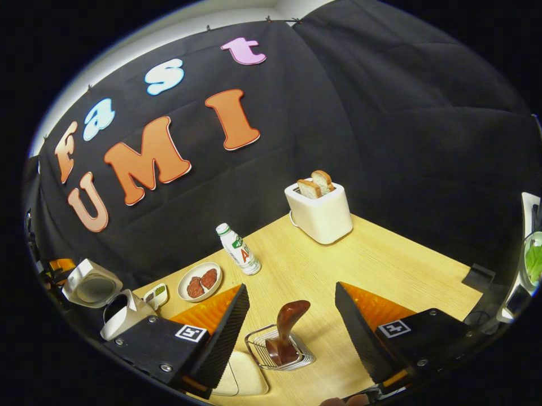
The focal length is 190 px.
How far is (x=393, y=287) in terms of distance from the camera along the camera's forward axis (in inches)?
10.33

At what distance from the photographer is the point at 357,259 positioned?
15.25 inches

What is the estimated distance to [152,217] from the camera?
66.8cm

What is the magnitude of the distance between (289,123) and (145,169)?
2.181ft

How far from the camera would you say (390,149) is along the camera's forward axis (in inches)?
24.46

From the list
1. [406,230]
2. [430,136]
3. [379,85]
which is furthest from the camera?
[406,230]

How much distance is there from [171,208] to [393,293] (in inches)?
32.04

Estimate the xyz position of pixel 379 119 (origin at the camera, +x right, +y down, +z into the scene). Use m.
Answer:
(0.452, -0.411, 0.589)

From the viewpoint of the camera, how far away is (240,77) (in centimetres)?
60.5

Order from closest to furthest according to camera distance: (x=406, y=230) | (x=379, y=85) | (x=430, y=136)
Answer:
(x=430, y=136) < (x=379, y=85) < (x=406, y=230)

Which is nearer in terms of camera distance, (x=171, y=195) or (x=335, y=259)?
(x=335, y=259)

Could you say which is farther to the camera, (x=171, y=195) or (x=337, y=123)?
(x=337, y=123)

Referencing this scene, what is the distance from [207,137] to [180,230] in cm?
46.4

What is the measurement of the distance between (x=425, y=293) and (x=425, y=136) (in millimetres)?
605

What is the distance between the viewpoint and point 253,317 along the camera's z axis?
13.59 inches

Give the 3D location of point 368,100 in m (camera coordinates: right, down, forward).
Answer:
(0.411, -0.514, 0.577)

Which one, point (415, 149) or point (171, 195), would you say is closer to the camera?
point (415, 149)

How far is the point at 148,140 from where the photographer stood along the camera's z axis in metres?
0.57

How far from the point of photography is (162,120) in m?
0.57

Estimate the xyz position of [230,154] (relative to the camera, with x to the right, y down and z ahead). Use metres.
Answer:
(-0.171, -0.227, 0.706)

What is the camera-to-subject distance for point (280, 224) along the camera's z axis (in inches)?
28.31

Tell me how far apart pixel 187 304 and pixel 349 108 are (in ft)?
3.73

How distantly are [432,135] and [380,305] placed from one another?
2.290 feet
